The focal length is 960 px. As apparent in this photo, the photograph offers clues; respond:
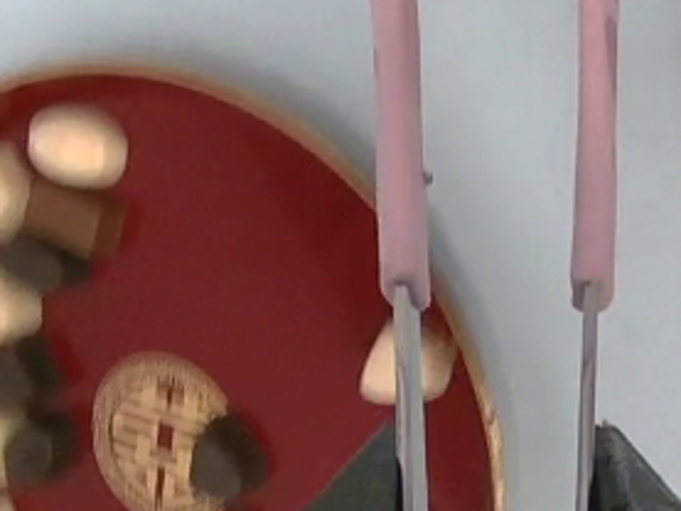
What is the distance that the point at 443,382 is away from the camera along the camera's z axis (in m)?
0.336

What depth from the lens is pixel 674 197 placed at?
0.995 ft

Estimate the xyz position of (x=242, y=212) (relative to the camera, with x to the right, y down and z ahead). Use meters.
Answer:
(-0.035, -0.015, 0.372)

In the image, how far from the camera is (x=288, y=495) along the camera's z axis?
383mm

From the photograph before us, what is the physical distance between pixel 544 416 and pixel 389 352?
0.060 m

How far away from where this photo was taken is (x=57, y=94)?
38.6cm

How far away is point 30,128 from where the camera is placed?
40.1 cm

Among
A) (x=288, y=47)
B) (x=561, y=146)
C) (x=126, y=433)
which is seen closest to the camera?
(x=561, y=146)

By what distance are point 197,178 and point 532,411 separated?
0.153 m

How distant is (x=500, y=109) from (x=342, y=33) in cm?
6.3

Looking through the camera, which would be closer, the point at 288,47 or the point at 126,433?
the point at 288,47

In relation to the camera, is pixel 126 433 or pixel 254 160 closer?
pixel 254 160

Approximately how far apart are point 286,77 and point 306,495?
159 millimetres

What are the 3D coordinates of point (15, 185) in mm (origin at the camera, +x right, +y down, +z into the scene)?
(-123, -26, 402)

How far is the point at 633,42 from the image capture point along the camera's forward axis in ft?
0.994

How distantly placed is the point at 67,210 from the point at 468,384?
0.550ft

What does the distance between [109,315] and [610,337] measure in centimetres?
20.3

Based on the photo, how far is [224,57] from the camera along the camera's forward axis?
37.0 centimetres

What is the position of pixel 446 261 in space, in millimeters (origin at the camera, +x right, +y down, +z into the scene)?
(38, 2, 343)

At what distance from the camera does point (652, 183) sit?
306mm

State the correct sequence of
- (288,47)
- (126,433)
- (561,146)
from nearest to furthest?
(561,146), (288,47), (126,433)

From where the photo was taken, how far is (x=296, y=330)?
1.212 feet
